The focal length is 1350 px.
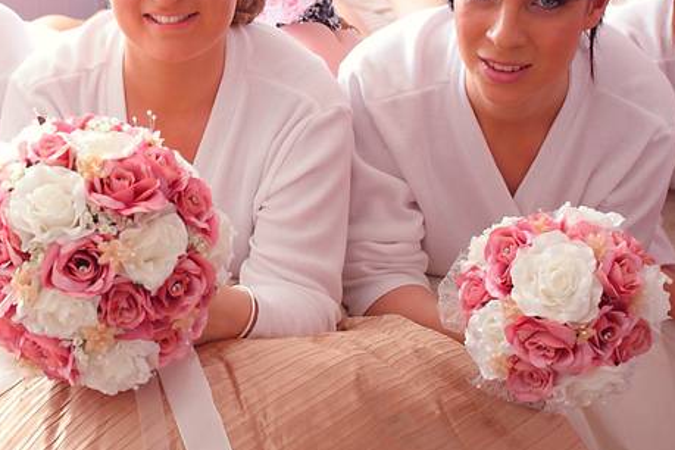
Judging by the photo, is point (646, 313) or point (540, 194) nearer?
point (646, 313)

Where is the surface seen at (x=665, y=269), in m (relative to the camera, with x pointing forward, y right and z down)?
(2.14, 0.50, 0.07)

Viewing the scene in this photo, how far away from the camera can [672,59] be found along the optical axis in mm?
2309

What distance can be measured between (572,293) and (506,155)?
488 mm

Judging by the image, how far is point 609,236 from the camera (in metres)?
1.65

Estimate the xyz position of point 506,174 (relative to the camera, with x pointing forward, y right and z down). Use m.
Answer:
(2.05, 0.25, -0.08)

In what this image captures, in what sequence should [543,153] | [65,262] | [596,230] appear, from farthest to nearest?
[543,153] > [596,230] > [65,262]

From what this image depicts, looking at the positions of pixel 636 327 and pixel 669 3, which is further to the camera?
pixel 669 3

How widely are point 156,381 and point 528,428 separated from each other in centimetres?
49

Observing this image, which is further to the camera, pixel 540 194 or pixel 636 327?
pixel 540 194

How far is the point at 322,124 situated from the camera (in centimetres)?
190

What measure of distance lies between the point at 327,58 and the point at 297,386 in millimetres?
1459

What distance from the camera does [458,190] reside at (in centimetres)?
205

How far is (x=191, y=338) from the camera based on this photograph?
1.52 meters

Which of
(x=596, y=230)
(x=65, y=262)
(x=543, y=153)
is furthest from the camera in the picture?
(x=543, y=153)

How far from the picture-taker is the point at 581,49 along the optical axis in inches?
81.1

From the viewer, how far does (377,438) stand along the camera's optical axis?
1.57 metres

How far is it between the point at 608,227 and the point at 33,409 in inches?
28.2

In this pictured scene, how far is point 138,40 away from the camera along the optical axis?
1.87 metres

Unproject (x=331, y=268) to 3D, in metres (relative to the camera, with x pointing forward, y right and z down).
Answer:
(1.87, -0.01, 0.06)

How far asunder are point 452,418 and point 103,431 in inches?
17.4

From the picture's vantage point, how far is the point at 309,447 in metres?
1.51

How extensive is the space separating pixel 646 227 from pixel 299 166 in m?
0.56
